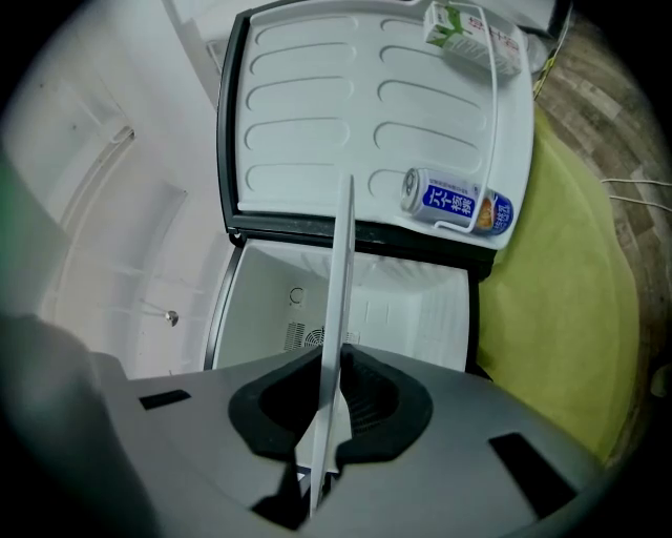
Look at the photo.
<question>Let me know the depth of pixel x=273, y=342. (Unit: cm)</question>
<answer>39.8 cm.</answer>
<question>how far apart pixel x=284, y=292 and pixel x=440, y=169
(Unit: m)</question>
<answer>0.434 m.</answer>
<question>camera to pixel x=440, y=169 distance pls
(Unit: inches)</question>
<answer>6.2 in.</answer>
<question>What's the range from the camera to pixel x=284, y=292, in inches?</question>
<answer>17.0 in.</answer>
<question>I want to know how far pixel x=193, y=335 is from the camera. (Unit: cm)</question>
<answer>89.2 cm.</answer>
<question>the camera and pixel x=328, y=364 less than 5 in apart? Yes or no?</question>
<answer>Yes.</answer>
